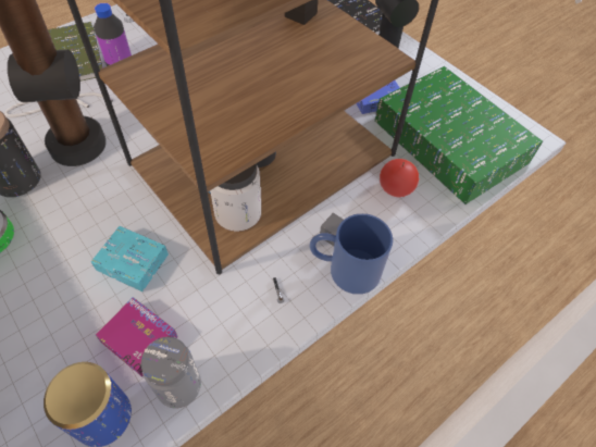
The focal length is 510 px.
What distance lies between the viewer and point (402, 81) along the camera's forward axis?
1048 millimetres

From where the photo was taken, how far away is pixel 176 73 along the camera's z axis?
458 mm

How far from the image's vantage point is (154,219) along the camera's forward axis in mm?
840

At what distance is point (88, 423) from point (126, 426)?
0.333 ft

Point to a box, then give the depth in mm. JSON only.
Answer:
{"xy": [133, 333], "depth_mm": 702}

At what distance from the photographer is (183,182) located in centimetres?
87.2

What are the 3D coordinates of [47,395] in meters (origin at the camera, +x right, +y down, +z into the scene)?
(-0.282, 0.193, 0.575)

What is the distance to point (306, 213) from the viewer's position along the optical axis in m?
0.856

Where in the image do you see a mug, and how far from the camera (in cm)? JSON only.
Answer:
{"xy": [359, 244], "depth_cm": 80.1}

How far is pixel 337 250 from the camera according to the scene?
0.719 m

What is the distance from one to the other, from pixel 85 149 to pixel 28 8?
0.260 metres

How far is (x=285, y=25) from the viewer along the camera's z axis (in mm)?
799

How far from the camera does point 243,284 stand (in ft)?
2.560

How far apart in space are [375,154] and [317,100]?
0.248 m

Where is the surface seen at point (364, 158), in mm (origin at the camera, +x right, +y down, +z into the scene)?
(121, -119, 915)
